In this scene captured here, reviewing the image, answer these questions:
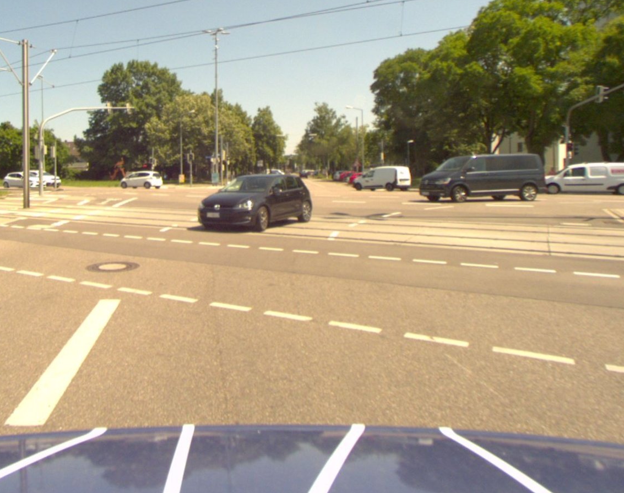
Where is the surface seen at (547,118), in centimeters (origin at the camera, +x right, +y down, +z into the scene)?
(1935, -1137, 4837)

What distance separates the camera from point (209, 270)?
8.27 metres

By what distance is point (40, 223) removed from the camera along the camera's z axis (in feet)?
47.1

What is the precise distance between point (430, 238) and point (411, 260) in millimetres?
3415

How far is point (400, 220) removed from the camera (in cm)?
1731

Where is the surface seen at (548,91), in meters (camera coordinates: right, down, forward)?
(16.10, -11.31, 39.86)

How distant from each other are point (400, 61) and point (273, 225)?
2948 inches

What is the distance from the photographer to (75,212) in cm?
1869

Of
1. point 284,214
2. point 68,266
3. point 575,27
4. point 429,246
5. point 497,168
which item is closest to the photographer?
point 68,266

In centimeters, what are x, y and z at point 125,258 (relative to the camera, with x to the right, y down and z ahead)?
(-357, 26, 911)

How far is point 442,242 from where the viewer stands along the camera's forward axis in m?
12.6

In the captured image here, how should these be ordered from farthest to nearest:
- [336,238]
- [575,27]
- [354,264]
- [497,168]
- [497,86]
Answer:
[497,86] > [575,27] > [497,168] > [336,238] > [354,264]

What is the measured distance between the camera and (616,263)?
33.9ft

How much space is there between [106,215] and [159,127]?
45.1 metres

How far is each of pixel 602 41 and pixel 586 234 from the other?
31.1m

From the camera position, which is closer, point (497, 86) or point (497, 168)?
point (497, 168)

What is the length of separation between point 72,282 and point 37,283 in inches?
21.4

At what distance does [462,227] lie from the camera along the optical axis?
51.3 ft

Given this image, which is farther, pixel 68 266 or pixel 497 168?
pixel 497 168

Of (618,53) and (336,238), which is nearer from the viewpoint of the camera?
(336,238)

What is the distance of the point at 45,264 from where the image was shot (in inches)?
324

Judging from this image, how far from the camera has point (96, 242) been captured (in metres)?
10.9

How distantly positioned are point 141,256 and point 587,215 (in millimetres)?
14809
